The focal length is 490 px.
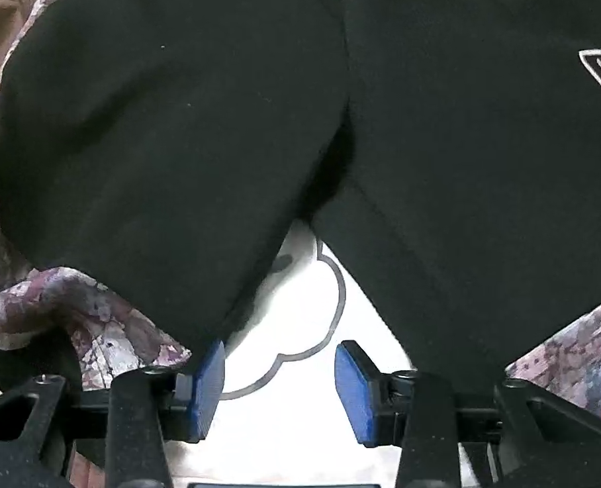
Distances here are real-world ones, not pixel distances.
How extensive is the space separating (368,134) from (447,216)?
6.4 centimetres

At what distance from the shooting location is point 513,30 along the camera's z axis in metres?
0.276

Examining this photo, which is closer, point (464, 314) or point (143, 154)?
point (464, 314)

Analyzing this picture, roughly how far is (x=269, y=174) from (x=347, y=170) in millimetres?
42

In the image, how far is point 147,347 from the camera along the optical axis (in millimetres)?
247

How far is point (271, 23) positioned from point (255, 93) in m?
0.058

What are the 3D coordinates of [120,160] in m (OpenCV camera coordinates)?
(-0.114, -0.052, 0.296)

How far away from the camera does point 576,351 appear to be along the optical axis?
194mm

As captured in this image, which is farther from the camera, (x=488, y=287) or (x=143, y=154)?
(x=143, y=154)

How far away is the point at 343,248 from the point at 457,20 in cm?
16.9

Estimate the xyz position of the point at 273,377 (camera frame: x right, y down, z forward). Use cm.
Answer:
(-1.3, 6.4, 23.3)

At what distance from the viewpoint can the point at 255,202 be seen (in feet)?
0.854

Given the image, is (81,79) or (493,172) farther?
(81,79)

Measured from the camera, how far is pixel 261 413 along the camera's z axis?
228mm

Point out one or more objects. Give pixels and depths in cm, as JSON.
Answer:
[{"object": "bear-print sheet", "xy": [294, 302], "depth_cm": 24.7}]

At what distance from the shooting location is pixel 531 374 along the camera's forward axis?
19.4cm

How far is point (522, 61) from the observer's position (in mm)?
266

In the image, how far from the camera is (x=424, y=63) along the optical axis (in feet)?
0.900
